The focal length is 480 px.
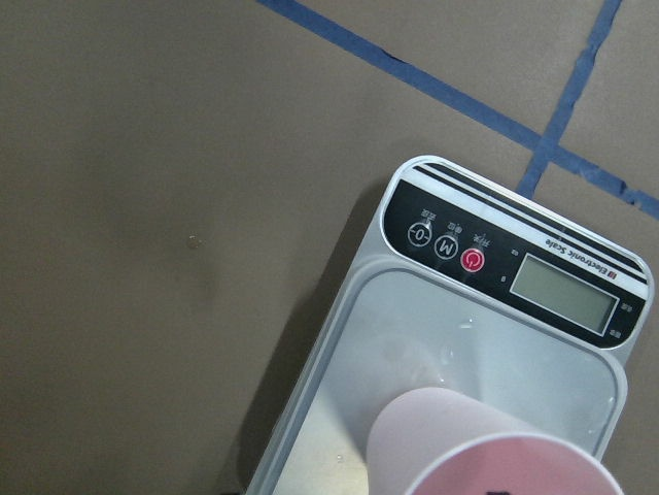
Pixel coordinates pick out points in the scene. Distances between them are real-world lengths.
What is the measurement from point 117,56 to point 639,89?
0.910ft

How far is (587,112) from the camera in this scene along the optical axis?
0.849 feet

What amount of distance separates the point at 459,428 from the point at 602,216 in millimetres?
162

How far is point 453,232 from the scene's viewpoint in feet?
0.767

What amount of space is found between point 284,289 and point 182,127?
3.83 inches

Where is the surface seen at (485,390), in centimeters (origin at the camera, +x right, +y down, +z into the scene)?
(7.2, 6.5, 22.2)

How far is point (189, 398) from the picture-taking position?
24.5 cm

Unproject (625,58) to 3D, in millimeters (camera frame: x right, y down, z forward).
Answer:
(161, -105, 260)

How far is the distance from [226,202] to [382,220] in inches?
3.16

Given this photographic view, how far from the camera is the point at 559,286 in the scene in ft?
0.778

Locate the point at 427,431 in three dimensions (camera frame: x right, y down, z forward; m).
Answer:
(0.035, 0.065, 0.171)

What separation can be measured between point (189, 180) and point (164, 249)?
37mm

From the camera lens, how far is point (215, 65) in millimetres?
244

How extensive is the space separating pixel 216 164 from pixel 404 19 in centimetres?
12.4

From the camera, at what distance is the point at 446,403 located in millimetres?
194

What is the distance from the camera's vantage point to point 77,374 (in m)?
0.240

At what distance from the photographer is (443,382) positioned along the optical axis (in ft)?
0.724

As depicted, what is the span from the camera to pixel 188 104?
24.3 centimetres
